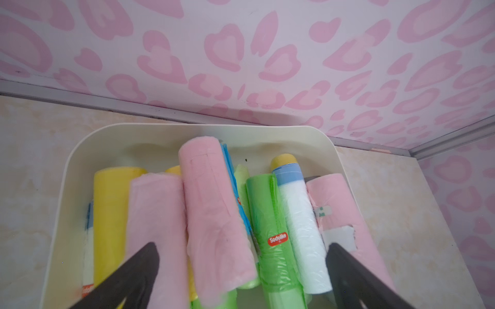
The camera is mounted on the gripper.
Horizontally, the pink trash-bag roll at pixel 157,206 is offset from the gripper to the left.
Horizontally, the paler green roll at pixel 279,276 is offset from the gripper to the right.
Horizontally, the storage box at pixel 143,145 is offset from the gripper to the left.
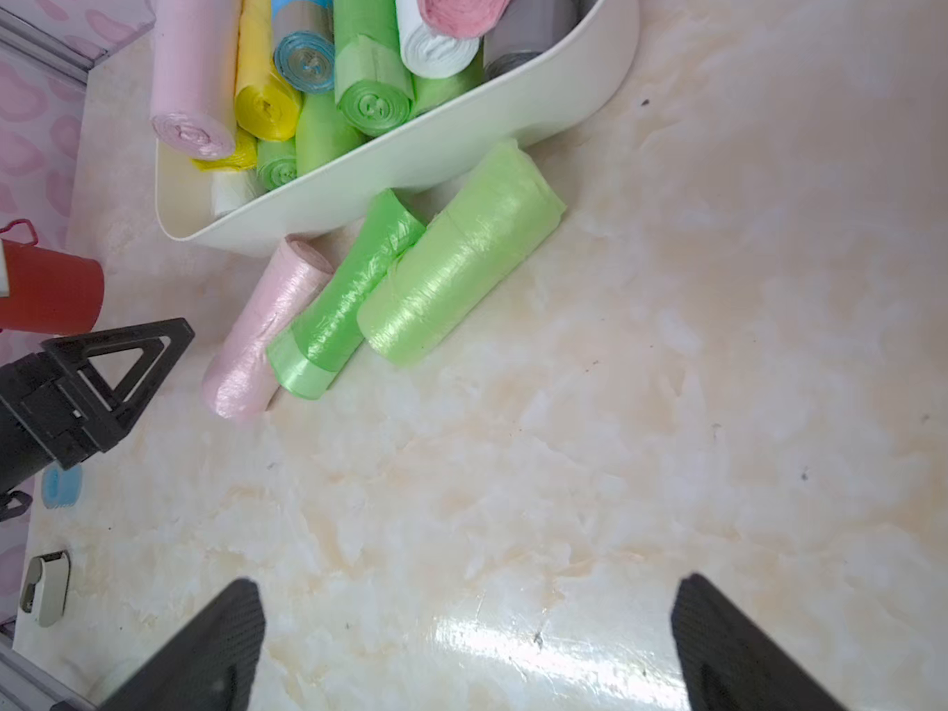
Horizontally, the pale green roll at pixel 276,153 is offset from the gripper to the left.
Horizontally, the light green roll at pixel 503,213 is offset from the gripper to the right.
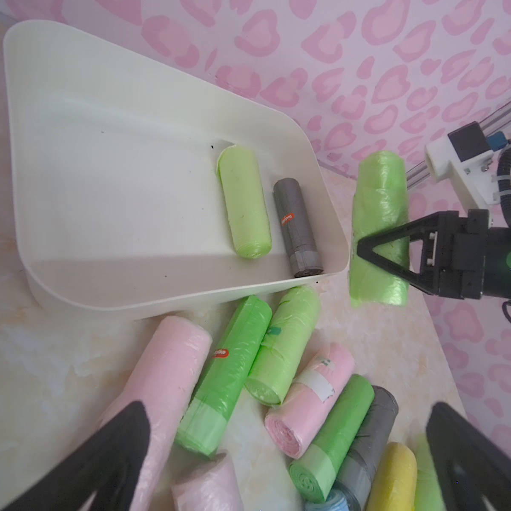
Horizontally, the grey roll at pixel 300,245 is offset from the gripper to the right.
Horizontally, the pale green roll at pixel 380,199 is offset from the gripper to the right.
